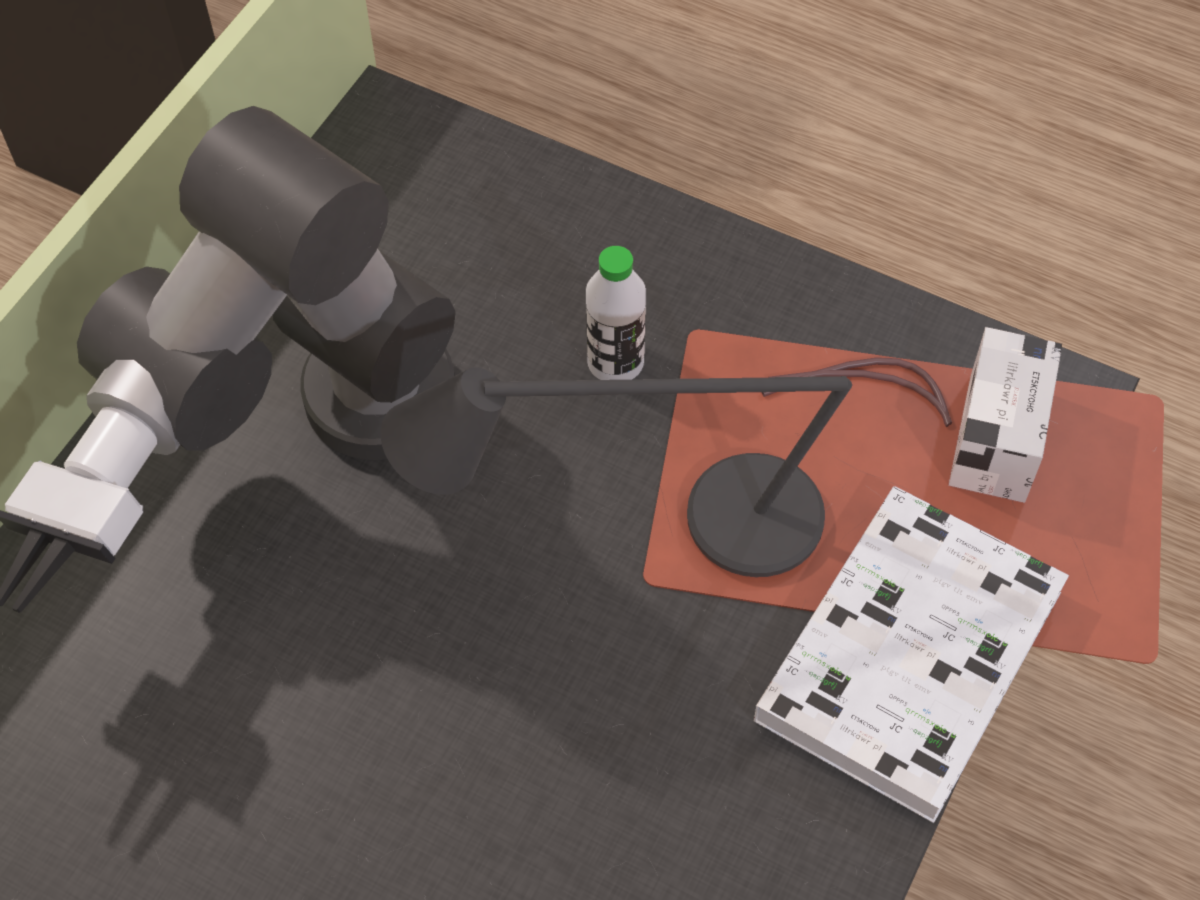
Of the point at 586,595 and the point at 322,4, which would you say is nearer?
the point at 586,595

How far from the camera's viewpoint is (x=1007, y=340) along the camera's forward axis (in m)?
1.654

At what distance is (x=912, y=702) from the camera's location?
4.997 feet

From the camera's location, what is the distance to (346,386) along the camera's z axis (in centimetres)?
164.6

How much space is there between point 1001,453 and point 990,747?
0.831 metres

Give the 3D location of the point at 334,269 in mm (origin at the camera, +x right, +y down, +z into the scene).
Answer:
(-205, -140, 1409)

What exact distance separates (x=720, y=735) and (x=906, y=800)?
0.164 metres

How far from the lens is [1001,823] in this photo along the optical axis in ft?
7.466

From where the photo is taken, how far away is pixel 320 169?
136.6cm

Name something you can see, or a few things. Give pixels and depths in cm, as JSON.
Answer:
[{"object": "book", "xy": [911, 652], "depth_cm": 154.7}, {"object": "bottle", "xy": [615, 317], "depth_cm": 164.0}]

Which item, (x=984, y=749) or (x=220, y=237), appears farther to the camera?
(x=984, y=749)

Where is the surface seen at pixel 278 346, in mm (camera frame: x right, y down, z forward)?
(-310, -100, 1758)

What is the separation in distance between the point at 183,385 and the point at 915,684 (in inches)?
25.70

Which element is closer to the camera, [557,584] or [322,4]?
[557,584]

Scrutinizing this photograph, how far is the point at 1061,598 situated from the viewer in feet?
5.281

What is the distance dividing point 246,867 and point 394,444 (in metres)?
0.372

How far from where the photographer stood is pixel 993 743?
233.0 cm

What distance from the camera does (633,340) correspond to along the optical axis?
5.514ft
